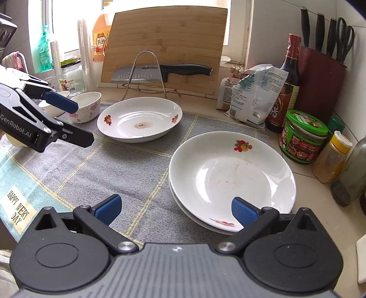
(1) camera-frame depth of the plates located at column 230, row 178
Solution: Depth: 252mm.
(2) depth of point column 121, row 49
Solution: Depth: 414mm.
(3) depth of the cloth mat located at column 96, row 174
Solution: Depth: 258mm.
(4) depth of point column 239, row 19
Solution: Depth: 382mm.
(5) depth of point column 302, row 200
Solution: Depth: 220mm.
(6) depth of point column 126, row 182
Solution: Depth: 249mm.
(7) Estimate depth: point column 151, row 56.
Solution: Around 394mm.
